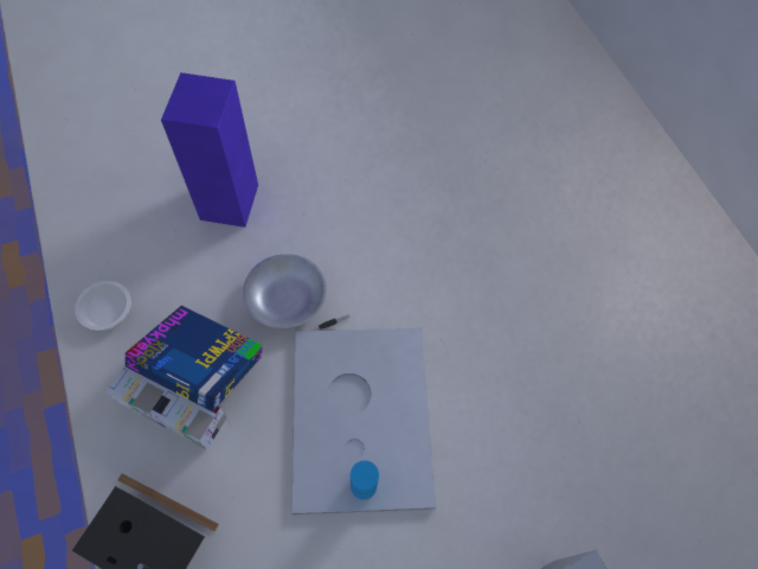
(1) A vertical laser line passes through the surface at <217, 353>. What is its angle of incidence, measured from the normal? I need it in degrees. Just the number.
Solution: 27
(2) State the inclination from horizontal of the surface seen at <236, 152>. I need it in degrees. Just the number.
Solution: 90
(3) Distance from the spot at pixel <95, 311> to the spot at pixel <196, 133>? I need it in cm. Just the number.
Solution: 26
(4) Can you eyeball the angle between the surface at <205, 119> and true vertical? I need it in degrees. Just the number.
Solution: 89
